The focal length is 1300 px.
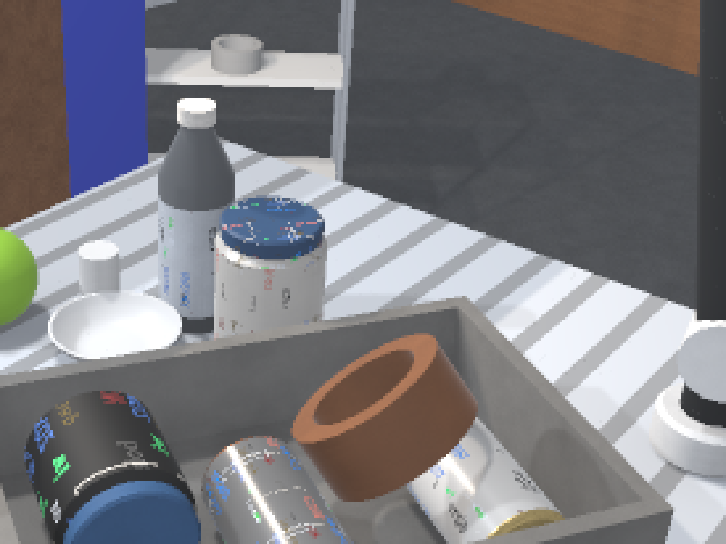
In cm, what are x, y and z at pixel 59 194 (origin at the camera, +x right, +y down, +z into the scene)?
(-36.9, -9.5, 156.4)

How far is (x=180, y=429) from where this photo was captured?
905 mm

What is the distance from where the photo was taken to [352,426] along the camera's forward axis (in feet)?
2.51

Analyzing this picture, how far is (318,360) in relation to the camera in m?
0.93

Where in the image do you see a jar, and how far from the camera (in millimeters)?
(267, 265), 934 millimeters

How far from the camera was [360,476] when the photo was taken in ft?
2.55

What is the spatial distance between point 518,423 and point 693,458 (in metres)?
0.13

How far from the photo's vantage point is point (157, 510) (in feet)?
2.42

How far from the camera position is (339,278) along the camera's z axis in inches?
44.70

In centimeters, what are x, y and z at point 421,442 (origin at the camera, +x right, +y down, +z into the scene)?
(3.4, 10.1, 76.9)

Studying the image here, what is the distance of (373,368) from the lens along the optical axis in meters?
0.85

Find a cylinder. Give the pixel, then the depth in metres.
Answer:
(99, 268), 1.030 metres

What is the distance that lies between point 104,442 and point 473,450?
0.23 m

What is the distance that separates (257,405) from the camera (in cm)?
92.3
